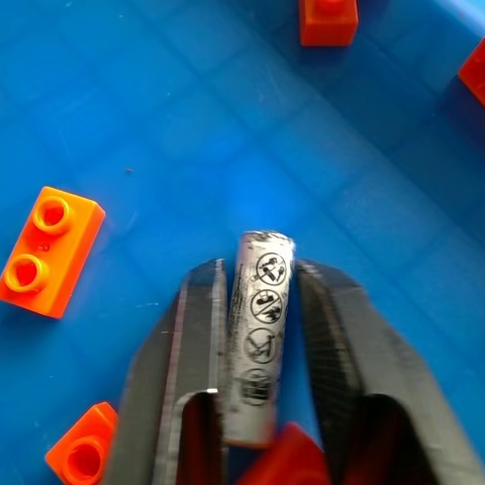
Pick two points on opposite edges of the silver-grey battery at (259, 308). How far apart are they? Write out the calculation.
Real size ≈ 4.9 cm
Edges: (244, 446), (268, 231)
Size in pixels = √((268 − 244)² + (446 − 231)²) = 216 px
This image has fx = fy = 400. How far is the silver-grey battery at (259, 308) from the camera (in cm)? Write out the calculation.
Depth = focal length × real size / size in pixels = 400 × 4.9 / 216 = 9.1 cm
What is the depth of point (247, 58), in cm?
12.5
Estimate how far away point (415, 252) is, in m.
0.10
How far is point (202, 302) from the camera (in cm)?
7.7
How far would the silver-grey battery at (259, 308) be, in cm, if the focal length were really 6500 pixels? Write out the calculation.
Depth = focal length × real size / size in pixels = 6500 × 4.9 / 216 = 147.5 cm
